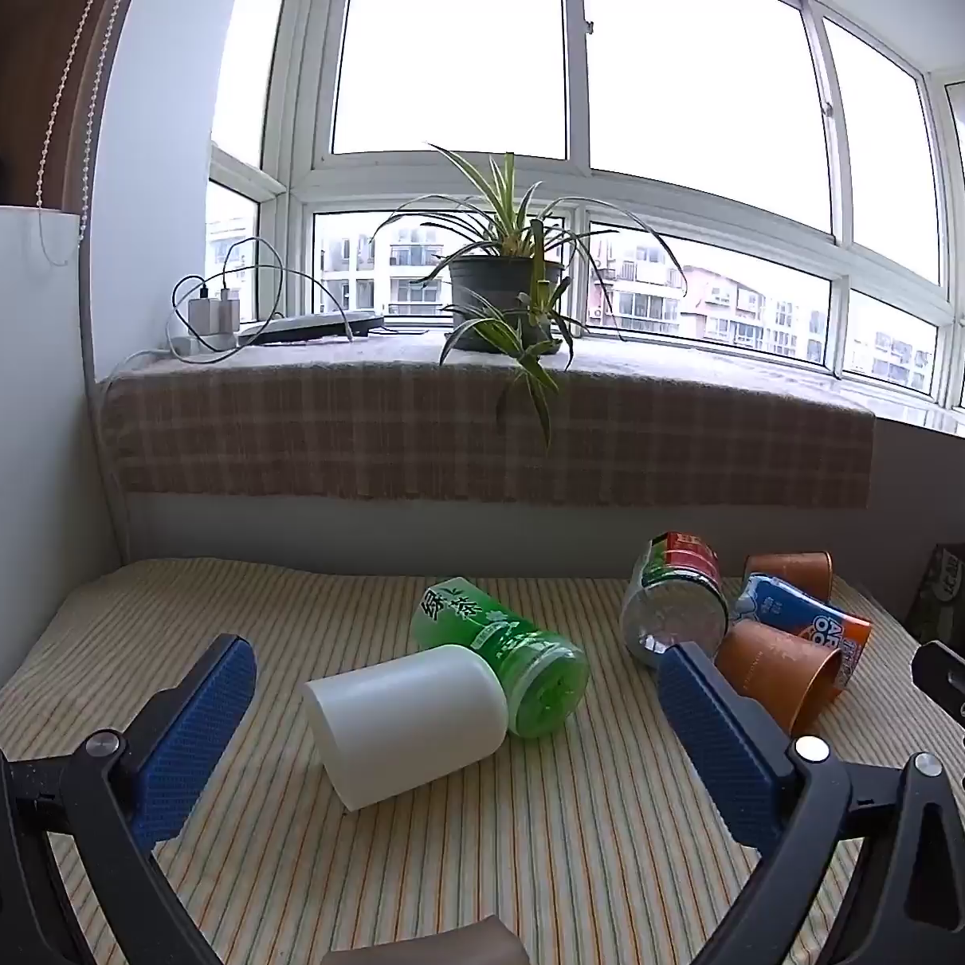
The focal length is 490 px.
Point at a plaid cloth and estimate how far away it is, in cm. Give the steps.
Pixel: (306, 418)
Endpoints: (484, 501), (488, 356)
Size in pixels = √((488 − 484)² + (501 − 356)²) = 145 px
Real size ≈ 13.5 cm
Depth = focal length × real size / size in pixels = 490 × 13.5 / 145 = 45.6 cm
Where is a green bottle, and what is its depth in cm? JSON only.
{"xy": [540, 670], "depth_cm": 25.2}
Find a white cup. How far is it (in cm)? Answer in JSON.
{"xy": [399, 724], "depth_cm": 21.1}
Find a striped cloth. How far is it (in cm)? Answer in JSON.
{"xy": [590, 836], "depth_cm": 20.7}
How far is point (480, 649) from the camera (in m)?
0.281
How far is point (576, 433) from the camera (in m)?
0.441
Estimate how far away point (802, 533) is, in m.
0.483
